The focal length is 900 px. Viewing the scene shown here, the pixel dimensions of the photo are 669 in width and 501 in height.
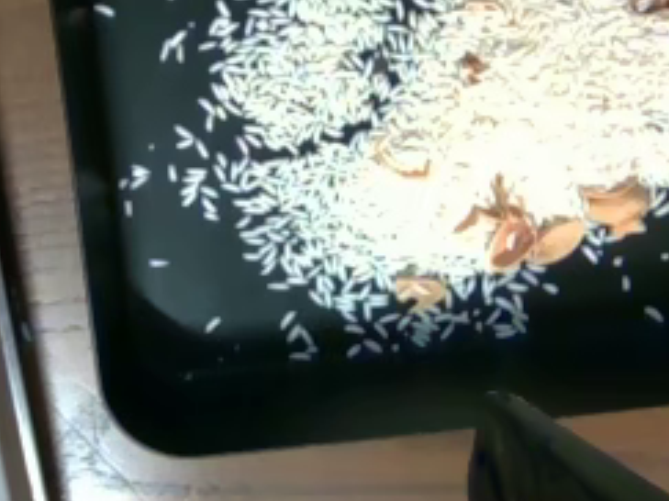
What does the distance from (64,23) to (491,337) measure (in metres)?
0.170

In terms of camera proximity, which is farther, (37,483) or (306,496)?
(306,496)

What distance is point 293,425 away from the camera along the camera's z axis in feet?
0.934

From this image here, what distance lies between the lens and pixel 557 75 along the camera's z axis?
29.4 centimetres

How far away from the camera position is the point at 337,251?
296 millimetres

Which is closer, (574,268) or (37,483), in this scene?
(37,483)

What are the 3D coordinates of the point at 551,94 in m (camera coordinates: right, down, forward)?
(0.065, -0.049, 0.295)

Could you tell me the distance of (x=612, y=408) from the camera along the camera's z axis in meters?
0.302

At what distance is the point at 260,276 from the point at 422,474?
8.9cm

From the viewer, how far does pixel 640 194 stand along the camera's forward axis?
311 mm

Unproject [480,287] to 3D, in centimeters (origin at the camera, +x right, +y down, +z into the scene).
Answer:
(4.4, 1.1, 30.9)

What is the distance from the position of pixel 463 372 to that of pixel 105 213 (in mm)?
126

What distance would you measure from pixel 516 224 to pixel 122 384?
13.4 cm

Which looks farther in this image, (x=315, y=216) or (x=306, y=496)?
(x=306, y=496)

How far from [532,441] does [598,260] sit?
0.233m

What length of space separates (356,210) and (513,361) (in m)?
0.072

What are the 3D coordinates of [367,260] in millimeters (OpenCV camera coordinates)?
(9, 3, 299)

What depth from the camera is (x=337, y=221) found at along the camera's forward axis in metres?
0.294

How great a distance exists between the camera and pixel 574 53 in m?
0.294

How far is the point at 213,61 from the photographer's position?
0.275 m

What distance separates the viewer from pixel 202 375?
0.297 m
